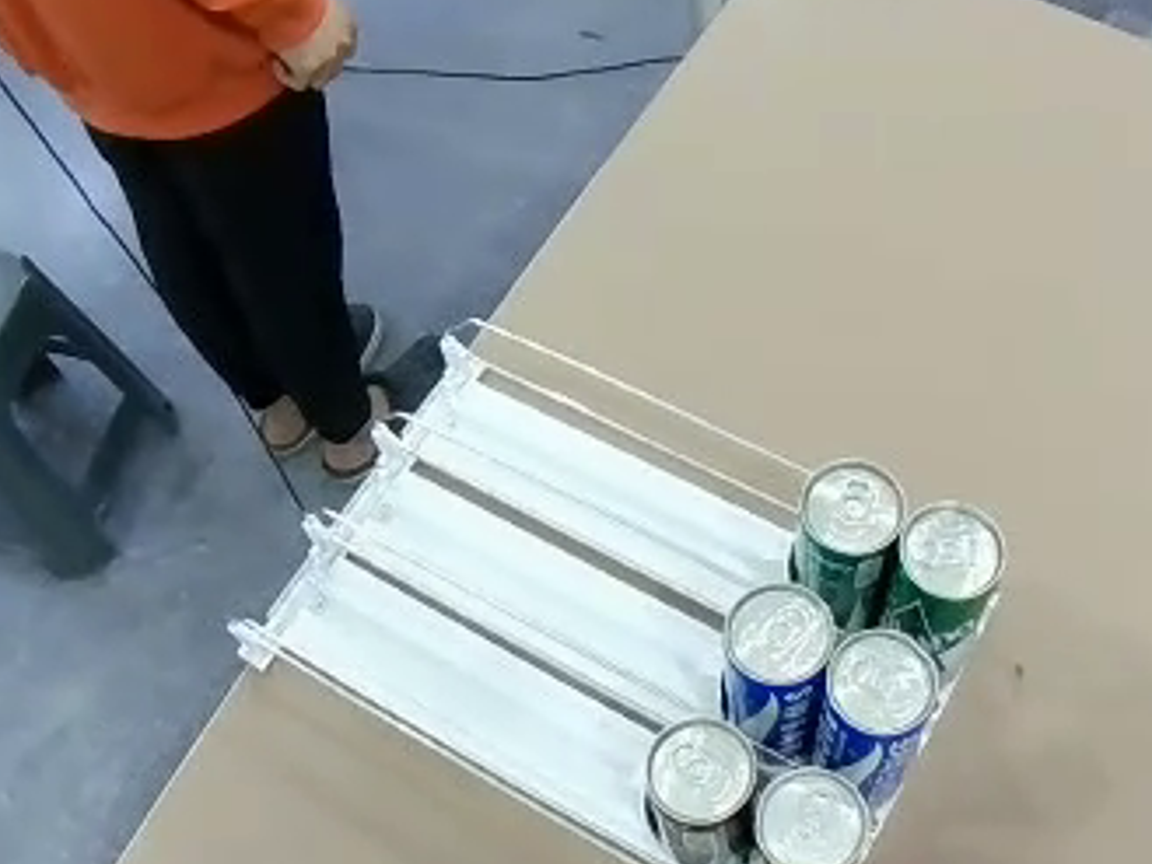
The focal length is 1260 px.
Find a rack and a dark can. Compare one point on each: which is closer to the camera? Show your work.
Rack: pixel (519, 585), depth ≈ 74.8 cm
Dark can: pixel (856, 505), depth ≈ 59.8 cm
Comparison: 59.8 < 74.8
Answer: dark can
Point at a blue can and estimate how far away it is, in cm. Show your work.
Location: (880, 708)
Opposite edges: (823, 699), (926, 733)
Apparent size = sqrt((926 - 823)^2 + (733 - 699)^2) = 108 px
Real size ≈ 5.0 cm
Depth = focal length * real size / apparent size = 1260 * 5.0 / 108 = 58.3 cm
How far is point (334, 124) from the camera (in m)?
2.185
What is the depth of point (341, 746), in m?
0.720
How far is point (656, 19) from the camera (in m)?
2.229
